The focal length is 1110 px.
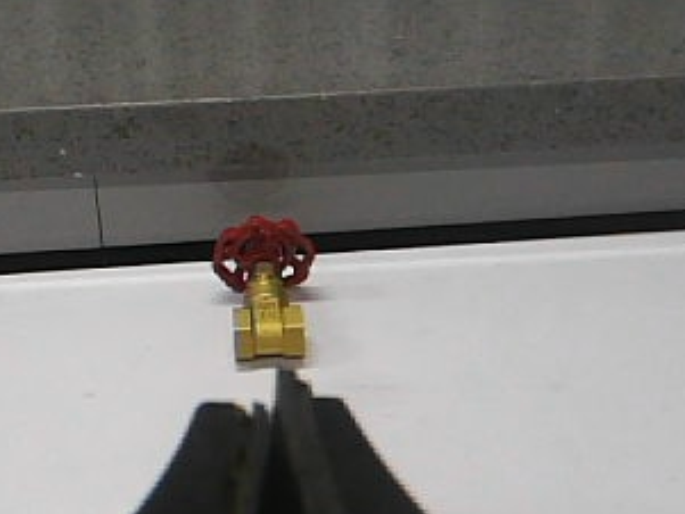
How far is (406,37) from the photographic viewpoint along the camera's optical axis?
0.65 metres

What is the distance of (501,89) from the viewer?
577 mm

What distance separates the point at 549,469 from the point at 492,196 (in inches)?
7.75

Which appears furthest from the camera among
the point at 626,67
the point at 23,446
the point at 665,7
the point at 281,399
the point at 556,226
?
the point at 665,7

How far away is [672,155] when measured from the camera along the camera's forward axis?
0.62 meters

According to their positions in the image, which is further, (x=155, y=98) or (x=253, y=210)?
(x=253, y=210)

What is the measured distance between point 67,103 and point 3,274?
0.11 m

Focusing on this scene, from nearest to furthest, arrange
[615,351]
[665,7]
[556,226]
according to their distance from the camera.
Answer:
[615,351]
[556,226]
[665,7]

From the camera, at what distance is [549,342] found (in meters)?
0.55

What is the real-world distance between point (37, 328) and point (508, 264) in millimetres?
251

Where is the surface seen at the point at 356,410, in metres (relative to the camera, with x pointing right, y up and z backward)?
(0.006, -0.068, -0.501)

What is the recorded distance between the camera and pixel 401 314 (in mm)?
567

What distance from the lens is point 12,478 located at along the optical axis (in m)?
0.46

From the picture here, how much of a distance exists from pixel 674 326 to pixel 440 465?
0.520 ft

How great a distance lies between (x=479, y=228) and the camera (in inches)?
24.91

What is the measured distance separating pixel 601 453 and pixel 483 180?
189 millimetres

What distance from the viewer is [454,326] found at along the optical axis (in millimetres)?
559

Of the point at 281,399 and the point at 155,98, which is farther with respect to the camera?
the point at 155,98

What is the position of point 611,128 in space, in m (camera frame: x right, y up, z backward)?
(0.140, 0.068, -0.596)

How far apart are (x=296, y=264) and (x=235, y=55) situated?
0.441 feet

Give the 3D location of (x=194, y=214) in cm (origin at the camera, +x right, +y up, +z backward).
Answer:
(-8.1, 2.3, -60.4)

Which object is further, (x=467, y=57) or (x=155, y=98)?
(x=467, y=57)

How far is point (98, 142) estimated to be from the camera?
1.863 ft
